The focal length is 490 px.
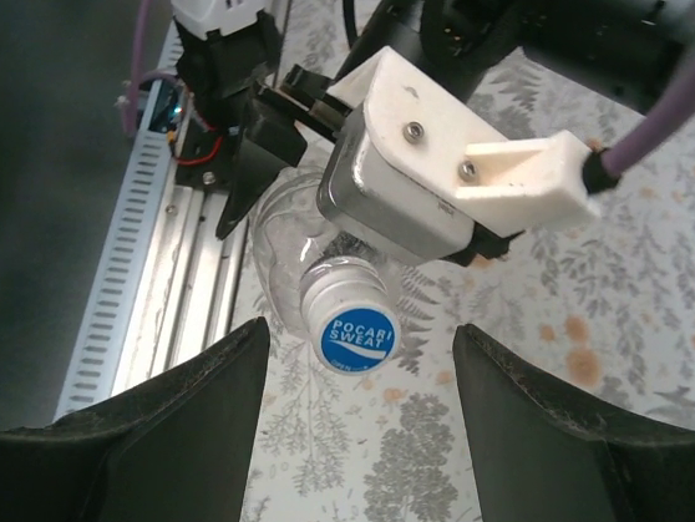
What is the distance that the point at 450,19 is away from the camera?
0.620ft

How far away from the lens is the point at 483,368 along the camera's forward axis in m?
0.11

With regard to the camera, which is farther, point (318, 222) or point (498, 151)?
point (318, 222)

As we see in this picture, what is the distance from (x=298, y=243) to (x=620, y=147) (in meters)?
0.12

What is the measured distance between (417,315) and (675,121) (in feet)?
1.41

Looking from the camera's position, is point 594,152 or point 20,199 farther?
point 20,199

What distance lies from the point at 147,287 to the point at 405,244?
39.9 cm

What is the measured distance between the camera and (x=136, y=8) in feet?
1.97

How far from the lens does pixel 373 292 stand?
158mm

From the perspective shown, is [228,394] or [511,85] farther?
[511,85]

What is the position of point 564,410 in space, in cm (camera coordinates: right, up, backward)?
(3.6, -2.5, -8.0)

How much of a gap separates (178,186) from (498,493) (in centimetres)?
49.0

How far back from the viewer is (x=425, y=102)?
0.14 meters

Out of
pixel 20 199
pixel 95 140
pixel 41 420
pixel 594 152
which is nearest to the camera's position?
pixel 594 152

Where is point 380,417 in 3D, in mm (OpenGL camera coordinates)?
(32, -152, -470)

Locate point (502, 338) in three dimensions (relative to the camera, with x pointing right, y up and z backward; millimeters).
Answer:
(168, -83, -522)

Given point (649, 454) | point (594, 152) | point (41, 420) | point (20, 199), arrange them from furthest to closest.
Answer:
point (20, 199) > point (41, 420) > point (594, 152) > point (649, 454)

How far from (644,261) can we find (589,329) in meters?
0.13

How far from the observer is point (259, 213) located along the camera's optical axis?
8.59 inches

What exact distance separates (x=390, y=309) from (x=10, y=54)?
23.47 inches

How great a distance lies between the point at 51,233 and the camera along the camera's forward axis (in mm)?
483

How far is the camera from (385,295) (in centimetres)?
16.1

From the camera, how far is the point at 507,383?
94 millimetres
